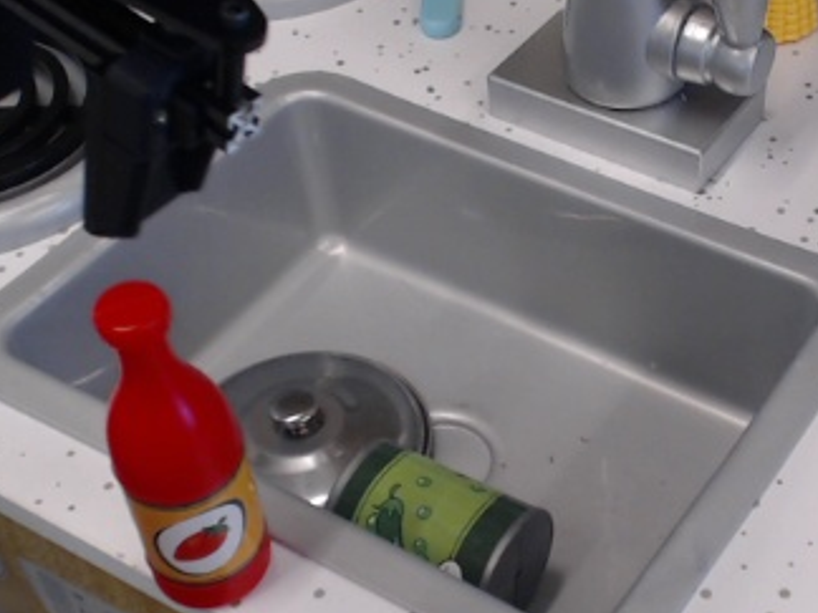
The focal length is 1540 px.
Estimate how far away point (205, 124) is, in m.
0.301
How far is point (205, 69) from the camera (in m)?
0.303
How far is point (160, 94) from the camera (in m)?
0.294
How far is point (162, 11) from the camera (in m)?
0.285
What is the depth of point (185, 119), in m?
0.303
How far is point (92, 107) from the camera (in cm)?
30.1
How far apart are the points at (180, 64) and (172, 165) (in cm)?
4.3
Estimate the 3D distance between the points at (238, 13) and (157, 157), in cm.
3.7
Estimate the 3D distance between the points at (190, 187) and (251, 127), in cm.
4.1
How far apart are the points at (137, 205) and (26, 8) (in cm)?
4.5
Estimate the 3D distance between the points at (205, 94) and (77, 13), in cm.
3.2
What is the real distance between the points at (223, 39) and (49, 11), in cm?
4.7
